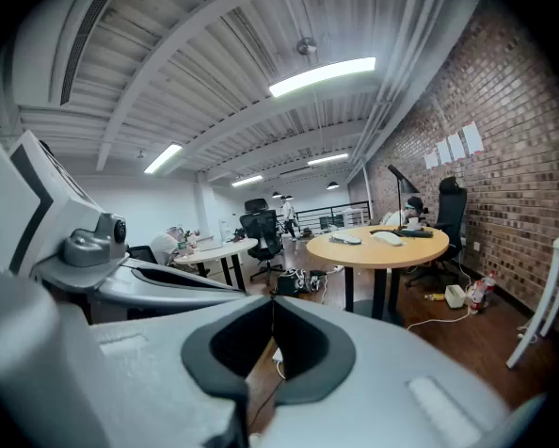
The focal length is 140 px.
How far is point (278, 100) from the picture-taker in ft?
6.267

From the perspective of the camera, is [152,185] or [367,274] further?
[152,185]

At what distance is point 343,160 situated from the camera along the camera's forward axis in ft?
16.305

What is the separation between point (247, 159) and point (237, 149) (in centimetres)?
43.1

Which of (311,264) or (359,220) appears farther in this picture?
(359,220)

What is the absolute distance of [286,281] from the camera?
65.58 inches

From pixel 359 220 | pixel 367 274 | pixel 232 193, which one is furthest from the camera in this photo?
pixel 232 193

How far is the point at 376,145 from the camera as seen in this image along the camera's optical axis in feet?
10.807

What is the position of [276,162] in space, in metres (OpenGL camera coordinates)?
(-0.112, 2.314, -5.079)

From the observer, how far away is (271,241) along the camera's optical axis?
209.5 centimetres

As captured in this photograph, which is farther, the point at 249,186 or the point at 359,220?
the point at 249,186

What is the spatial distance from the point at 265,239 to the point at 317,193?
163.35 inches

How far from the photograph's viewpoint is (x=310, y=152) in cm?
468.1

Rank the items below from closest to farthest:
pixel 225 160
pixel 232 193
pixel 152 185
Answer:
pixel 152 185 < pixel 225 160 < pixel 232 193

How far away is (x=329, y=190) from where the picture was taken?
536.0cm

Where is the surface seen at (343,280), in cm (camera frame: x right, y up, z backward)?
(89.8, -78.3, -183.2)

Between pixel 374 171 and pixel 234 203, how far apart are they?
522.0 cm

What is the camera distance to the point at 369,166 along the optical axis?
14.294 feet

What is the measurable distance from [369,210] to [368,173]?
1345mm

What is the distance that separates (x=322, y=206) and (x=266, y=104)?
4253 mm

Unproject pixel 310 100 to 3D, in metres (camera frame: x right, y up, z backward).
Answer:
(0.494, 1.929, -1.792)

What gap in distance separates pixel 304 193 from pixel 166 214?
491.5 cm

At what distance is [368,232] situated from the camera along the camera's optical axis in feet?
3.673
